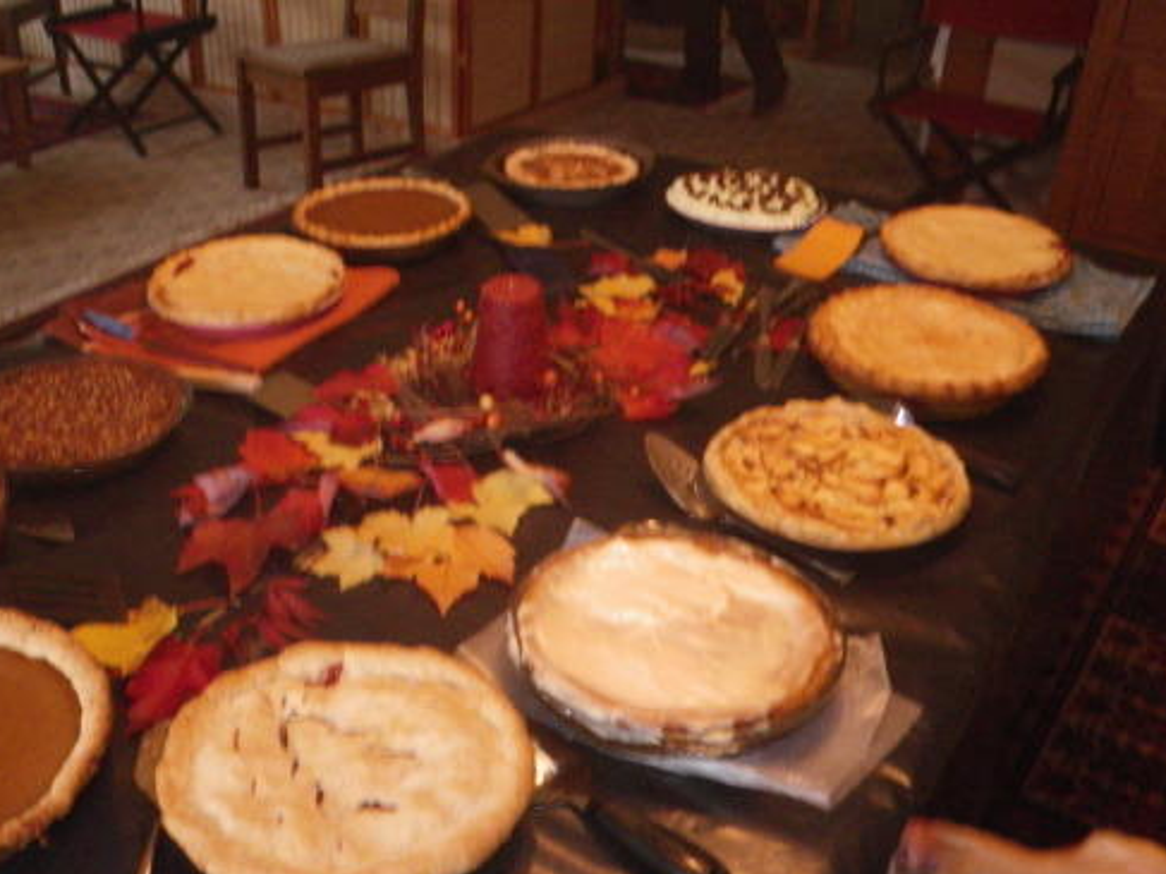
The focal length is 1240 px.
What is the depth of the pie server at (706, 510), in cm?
118.9
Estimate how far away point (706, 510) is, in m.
1.174
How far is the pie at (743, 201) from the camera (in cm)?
185.9
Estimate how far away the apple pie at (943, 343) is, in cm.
143.7
